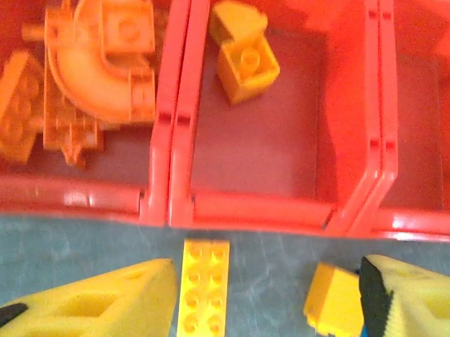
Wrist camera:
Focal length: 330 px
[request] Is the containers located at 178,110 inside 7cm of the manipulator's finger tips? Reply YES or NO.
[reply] NO
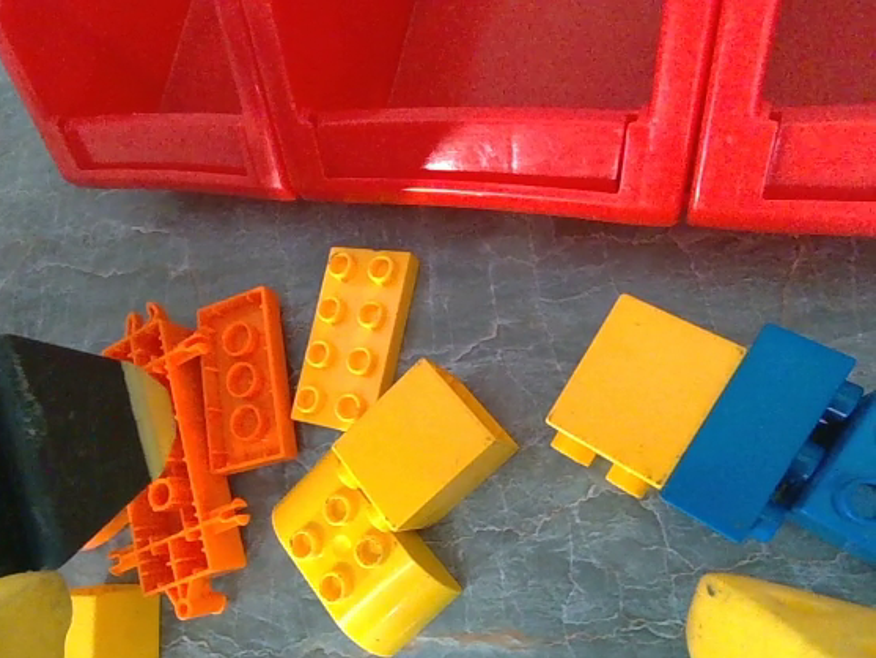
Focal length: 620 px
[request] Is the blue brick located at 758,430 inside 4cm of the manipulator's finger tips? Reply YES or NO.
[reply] NO
